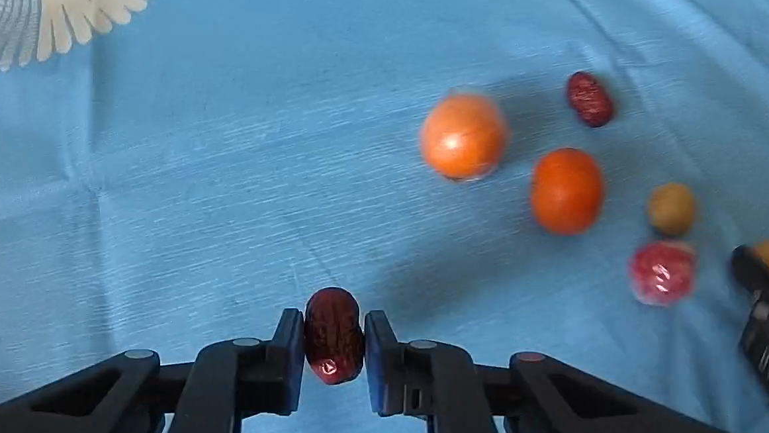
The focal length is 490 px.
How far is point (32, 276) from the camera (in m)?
0.192
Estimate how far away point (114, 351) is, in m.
0.178
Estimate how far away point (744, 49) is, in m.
0.279
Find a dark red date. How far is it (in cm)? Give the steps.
Pixel: (331, 335)
Edge pixels: (328, 287), (338, 384)
Span in the image = √((338 - 328)² + (384 - 287)²) = 98 px
True span ≈ 2.9 cm
Depth = focal length · true span / span in the image = 490 · 2.9 / 98 = 14.5 cm
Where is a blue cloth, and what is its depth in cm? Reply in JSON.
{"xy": [153, 170], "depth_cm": 22.1}
